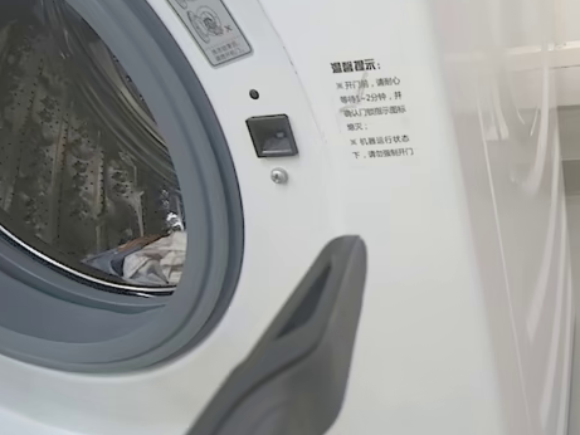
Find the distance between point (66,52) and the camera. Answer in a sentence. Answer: The z-distance from the camera to point (66,52) is 80.4 cm.
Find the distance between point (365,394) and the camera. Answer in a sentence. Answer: The z-distance from the camera to point (365,394) is 36.7 cm.
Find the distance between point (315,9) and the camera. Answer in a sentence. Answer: The z-distance from the camera to point (315,9) is 25.9 cm.
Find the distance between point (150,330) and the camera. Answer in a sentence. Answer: The z-distance from the camera to point (150,330) is 44.4 cm.
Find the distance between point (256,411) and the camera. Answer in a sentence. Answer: The z-distance from the camera to point (256,411) is 7.6 cm.
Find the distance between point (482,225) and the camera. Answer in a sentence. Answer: The z-distance from the camera to point (482,225) is 29.7 cm.
